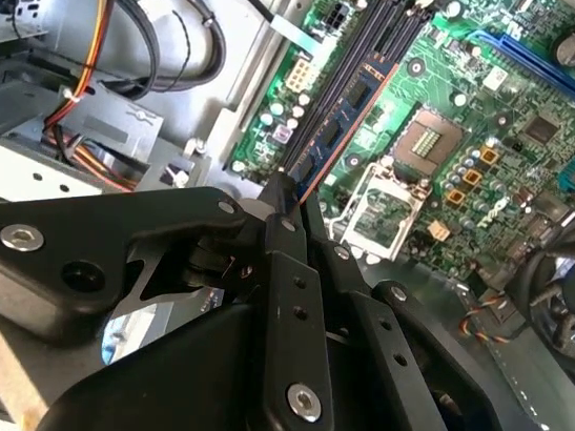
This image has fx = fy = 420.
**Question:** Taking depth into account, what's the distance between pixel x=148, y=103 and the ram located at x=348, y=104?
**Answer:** 19.6 cm

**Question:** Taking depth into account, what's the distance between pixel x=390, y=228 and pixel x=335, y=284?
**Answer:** 23.2 cm

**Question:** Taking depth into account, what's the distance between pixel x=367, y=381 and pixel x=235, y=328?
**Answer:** 2.7 cm

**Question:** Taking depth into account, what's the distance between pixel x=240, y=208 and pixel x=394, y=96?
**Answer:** 20.5 cm

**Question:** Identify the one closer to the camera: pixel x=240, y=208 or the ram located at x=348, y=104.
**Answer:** pixel x=240, y=208

